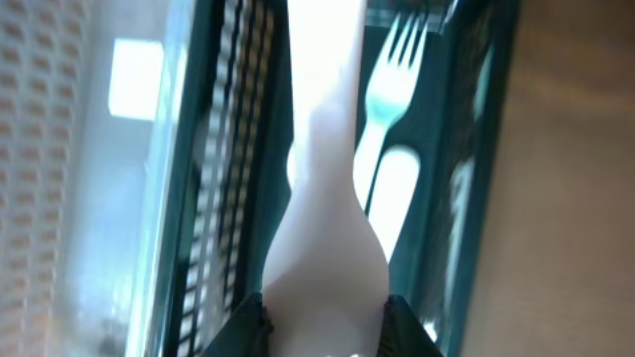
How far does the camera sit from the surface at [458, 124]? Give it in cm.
21.1 cm
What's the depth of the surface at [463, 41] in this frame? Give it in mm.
210 mm
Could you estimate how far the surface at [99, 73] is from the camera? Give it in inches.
11.1 in
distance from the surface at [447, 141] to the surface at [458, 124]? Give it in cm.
1.6 cm
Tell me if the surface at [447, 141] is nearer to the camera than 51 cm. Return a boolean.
True
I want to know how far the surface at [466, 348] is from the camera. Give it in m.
0.248 m
